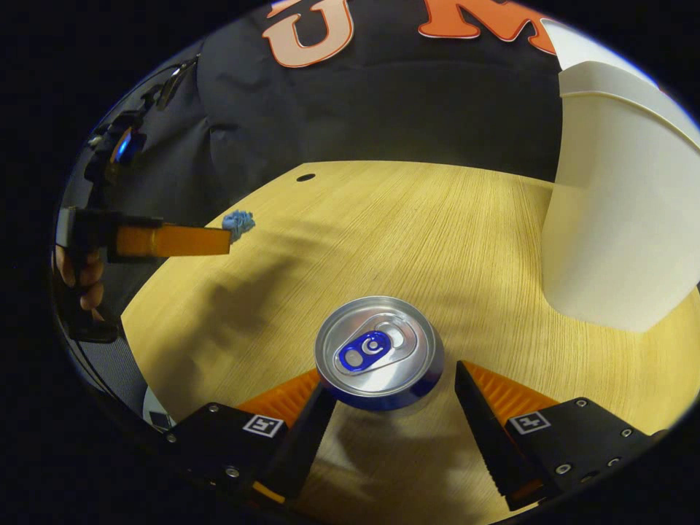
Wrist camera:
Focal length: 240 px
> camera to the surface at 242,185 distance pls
27.9 inches.
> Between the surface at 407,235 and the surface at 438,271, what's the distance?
3.4 inches.
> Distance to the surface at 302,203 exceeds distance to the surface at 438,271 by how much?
8.4 inches.
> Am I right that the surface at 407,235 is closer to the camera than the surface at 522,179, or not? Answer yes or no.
Yes.
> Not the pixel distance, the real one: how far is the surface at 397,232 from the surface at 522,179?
13.7 inches.
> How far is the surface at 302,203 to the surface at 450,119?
14.5 inches.
